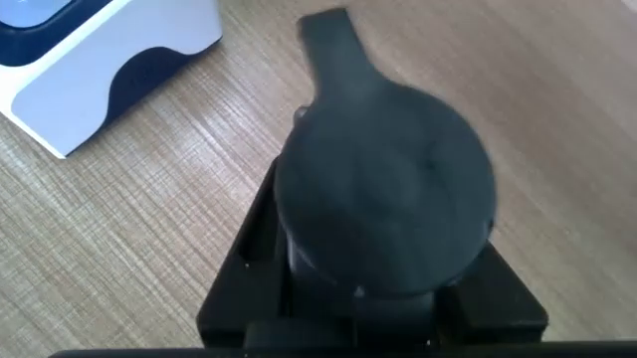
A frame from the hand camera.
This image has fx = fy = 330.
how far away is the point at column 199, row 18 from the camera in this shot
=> 183 mm.
